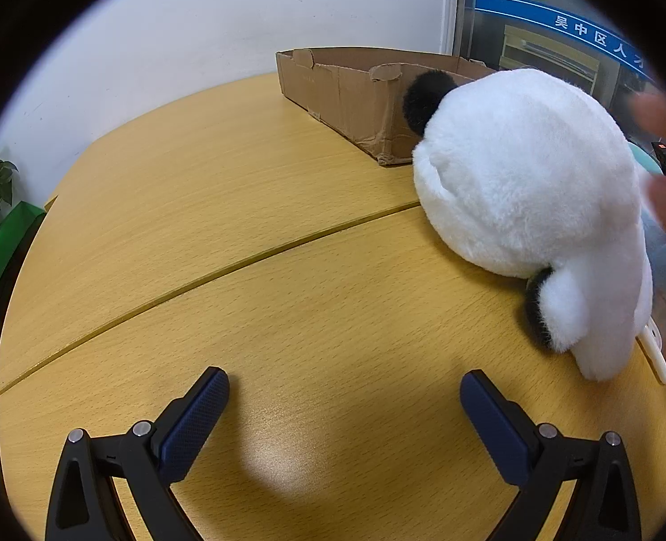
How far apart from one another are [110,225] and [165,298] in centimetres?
13.4

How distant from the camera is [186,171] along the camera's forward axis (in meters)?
0.240

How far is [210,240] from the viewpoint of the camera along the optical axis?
176mm

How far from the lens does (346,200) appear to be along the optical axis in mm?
198

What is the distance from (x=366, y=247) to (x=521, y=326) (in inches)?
4.26

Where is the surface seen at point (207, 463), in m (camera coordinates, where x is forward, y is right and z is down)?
(0.093, -0.058, 0.085)

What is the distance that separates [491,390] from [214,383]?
0.108 metres

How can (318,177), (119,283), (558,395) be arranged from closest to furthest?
1. (558,395)
2. (119,283)
3. (318,177)

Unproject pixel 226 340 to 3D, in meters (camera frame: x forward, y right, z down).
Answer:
(0.134, -0.055, 0.035)

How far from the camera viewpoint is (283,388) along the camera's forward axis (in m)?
0.119

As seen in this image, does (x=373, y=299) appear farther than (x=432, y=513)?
Yes

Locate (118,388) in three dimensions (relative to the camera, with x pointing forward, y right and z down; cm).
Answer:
(11.1, -12.2, 6.3)

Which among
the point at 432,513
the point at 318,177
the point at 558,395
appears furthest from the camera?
the point at 318,177

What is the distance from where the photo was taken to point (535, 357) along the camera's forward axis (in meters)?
0.122

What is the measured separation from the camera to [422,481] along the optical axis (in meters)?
0.089

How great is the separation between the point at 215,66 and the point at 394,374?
2.382 feet

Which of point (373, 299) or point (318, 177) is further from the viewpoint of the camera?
point (318, 177)

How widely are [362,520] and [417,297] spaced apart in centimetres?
11.7

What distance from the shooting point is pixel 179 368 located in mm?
122

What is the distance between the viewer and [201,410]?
8.3 cm

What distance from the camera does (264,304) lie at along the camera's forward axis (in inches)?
5.78

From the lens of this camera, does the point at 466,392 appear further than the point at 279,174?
No

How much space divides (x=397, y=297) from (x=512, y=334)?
73 millimetres
